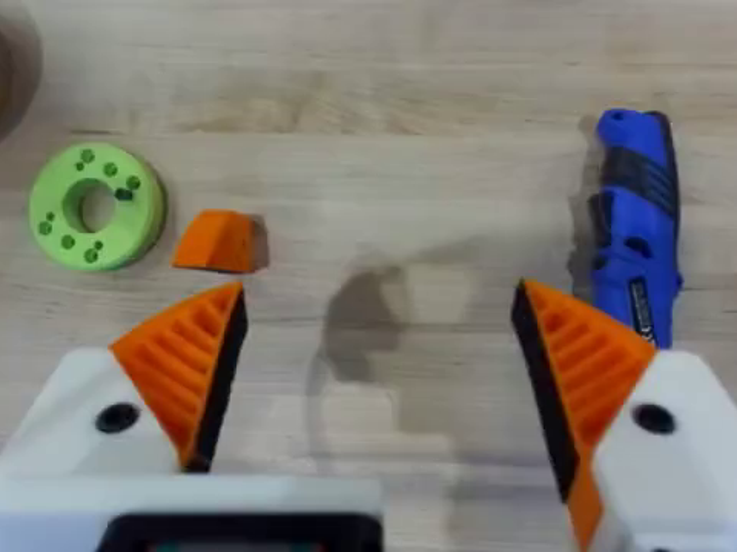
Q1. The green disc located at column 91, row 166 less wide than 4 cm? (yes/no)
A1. no

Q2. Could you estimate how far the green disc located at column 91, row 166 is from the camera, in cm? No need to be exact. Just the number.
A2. 38

